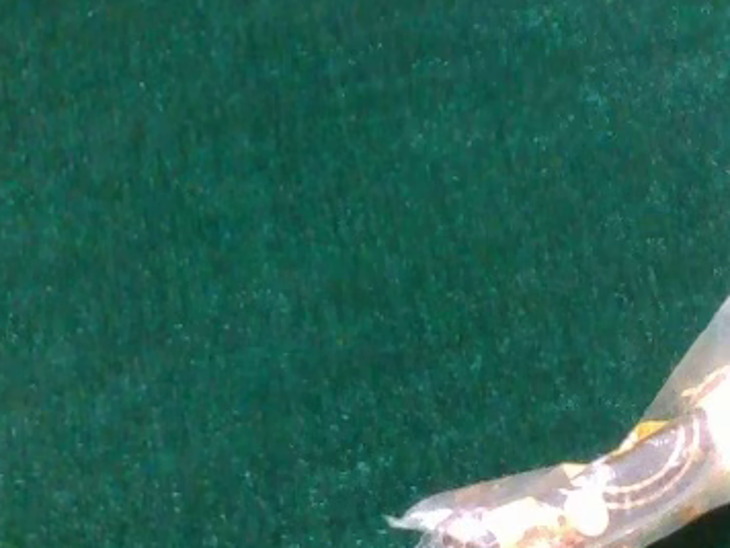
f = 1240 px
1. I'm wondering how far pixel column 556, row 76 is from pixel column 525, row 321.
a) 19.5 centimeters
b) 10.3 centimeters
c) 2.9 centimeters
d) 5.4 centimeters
b) 10.3 centimeters
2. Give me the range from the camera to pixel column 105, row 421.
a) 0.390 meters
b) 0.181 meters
a) 0.390 meters
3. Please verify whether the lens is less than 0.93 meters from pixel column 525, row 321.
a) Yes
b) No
a) Yes
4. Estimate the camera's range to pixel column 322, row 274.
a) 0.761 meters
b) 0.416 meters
b) 0.416 meters
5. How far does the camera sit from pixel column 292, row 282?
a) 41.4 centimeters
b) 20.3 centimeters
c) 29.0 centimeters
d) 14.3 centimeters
a) 41.4 centimeters
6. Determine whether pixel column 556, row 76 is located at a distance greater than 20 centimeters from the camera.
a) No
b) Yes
b) Yes
